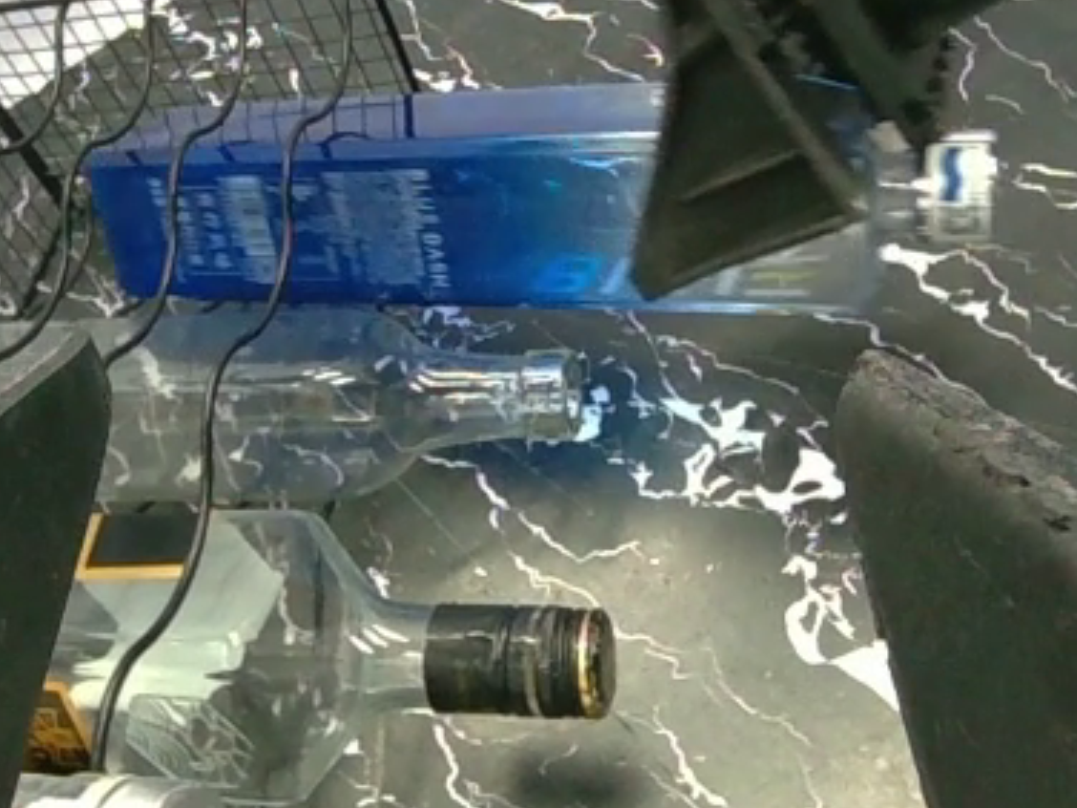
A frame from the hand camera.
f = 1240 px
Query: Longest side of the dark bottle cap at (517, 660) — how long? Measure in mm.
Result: ~50 millimetres
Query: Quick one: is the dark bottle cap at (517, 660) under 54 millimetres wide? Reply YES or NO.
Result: YES
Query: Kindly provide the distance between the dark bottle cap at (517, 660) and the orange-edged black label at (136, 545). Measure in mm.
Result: ~120 millimetres
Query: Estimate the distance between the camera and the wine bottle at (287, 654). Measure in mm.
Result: ~345 millimetres
